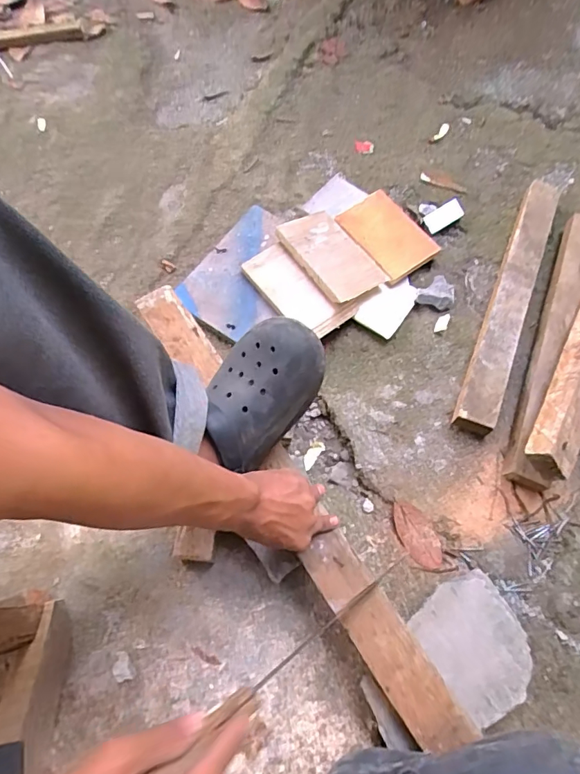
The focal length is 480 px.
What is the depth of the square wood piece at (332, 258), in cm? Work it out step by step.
Opposite edges: (296, 219), (362, 295)
Real size ~ 17.2 cm
Size in pixels = sqrt((362 - 296)**2 + (295 - 219)**2) = 101 px
Distance from the camera = focal length * real size / size in pixels = 480 * 17.2 / 101 = 81.7 cm
